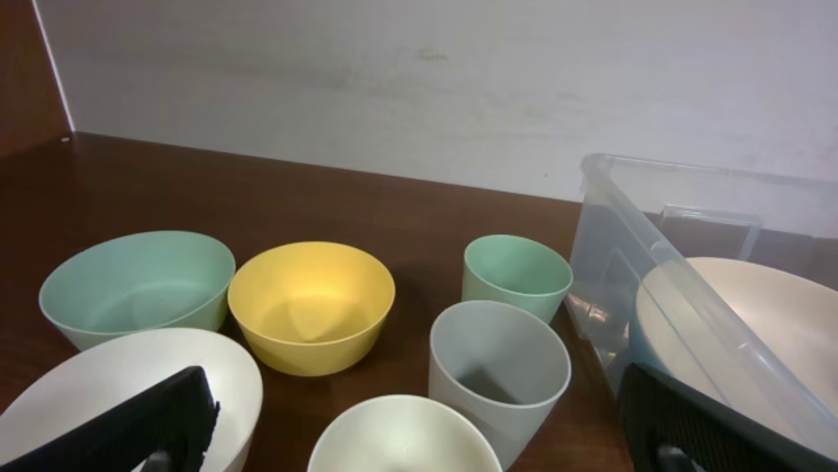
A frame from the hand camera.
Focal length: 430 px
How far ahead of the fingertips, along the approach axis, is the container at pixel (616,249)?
0.207 m.
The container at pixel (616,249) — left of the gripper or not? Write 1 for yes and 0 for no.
0
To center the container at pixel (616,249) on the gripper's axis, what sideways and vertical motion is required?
Right: 0.145 m, down: 0.074 m.
